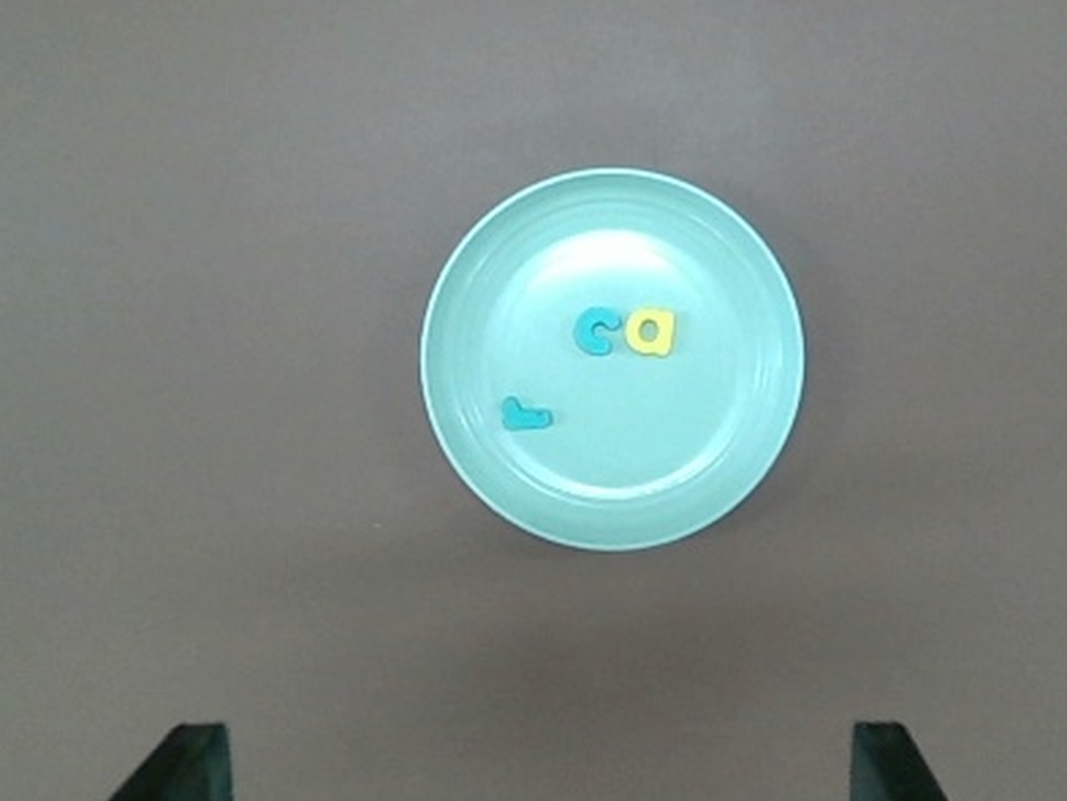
Depth of the green plate from the viewer?
56.3 centimeters
Does the width of the green plate exceed 50 centimeters? True or false?
false
